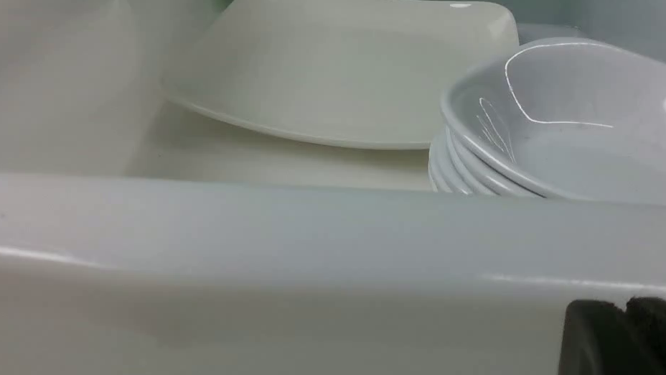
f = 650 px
Depth of pixel [147, 111] from the viewer? -> 43.2 centimeters
Next: depth of pixel [367, 142] minus depth of pixel [571, 182]. -> 13.5 centimeters
What distance separates pixel [654, 319] from the camera? -> 10.3 centimeters
